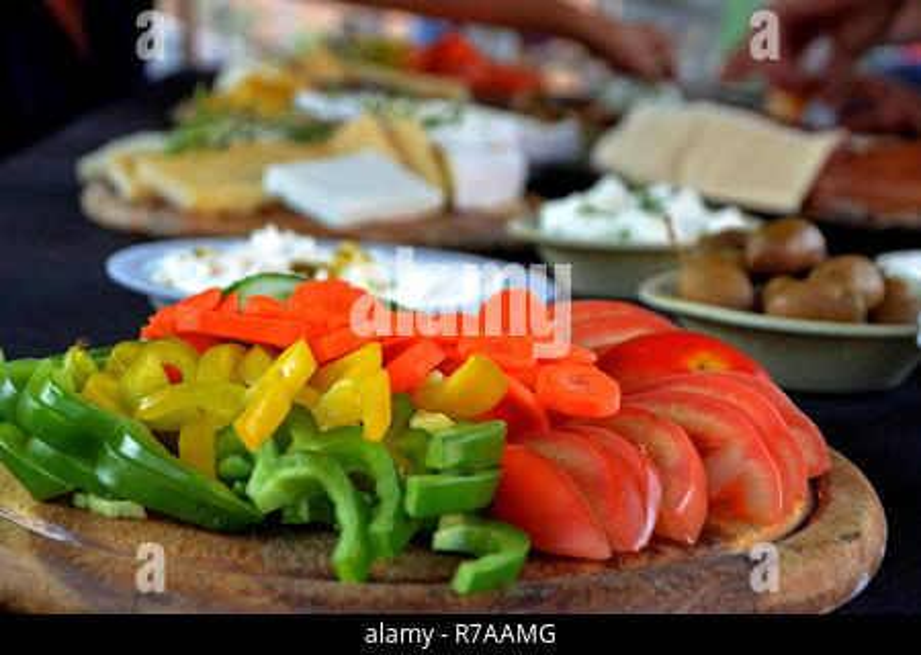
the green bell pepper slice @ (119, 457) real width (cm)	2.8
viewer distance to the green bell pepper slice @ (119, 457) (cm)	64.2
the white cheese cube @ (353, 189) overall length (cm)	11.0
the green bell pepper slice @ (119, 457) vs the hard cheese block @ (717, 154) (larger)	hard cheese block
